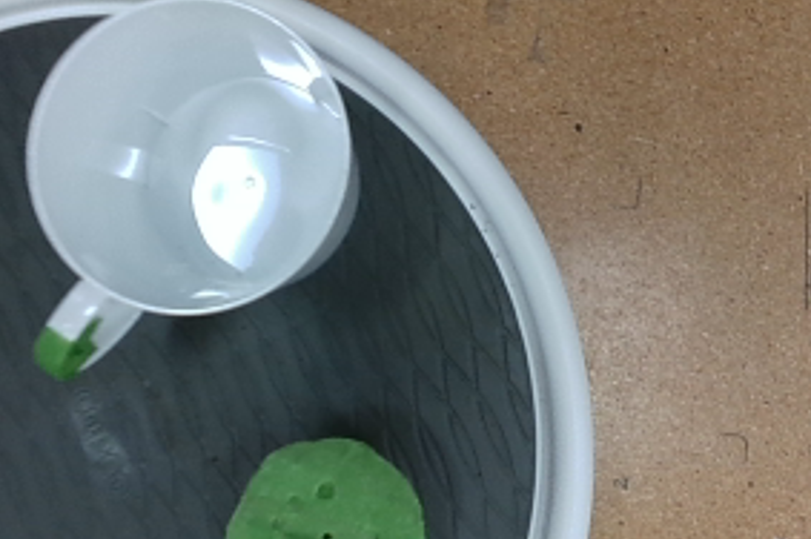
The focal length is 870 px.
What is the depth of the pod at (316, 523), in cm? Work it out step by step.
Physical size ≈ 5.1 cm
Opposite edges: (230, 523), (422, 523)
Size in the image = 422 − 230 = 192 px
Distance = focal length × physical size ÷ size in the image = 870 × 5.1 ÷ 192 = 23.1 cm
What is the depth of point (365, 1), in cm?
45.8
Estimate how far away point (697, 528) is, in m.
0.44
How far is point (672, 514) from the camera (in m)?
0.44
